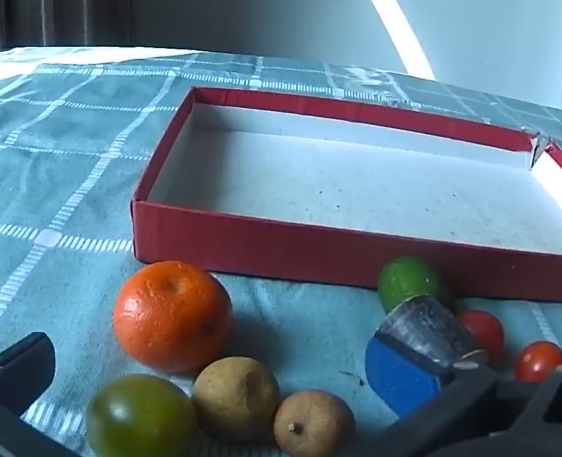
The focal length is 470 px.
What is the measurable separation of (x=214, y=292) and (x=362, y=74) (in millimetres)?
522

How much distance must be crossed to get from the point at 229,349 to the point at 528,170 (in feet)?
1.129

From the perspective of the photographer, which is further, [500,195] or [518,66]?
[518,66]

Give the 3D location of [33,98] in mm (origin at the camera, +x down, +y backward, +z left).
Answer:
(-130, -408, 242)

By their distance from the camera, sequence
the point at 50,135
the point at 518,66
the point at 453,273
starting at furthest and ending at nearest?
1. the point at 518,66
2. the point at 50,135
3. the point at 453,273

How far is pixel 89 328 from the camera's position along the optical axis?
183 millimetres

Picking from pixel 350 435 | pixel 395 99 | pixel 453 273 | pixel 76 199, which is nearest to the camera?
pixel 350 435

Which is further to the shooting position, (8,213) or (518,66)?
(518,66)

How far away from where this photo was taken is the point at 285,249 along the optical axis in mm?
215

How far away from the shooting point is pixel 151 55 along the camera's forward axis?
0.594 metres

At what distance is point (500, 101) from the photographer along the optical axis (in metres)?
0.634

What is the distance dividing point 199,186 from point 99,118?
148mm

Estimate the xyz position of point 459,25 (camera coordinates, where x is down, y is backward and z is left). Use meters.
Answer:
(-0.490, -1.028, -0.453)

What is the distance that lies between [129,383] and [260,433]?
1.99 inches

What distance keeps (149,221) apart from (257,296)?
6.0 centimetres

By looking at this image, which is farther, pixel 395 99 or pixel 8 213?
pixel 395 99

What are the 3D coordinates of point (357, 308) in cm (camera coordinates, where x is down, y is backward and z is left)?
(3.8, -22.0, -3.7)

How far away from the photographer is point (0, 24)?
0.794m

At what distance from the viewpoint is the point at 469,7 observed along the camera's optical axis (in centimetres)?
99.7

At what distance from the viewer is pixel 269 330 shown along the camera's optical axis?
20.1cm

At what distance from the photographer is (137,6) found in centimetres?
120.9

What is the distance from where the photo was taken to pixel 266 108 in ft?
1.216

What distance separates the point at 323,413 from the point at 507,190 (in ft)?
0.949
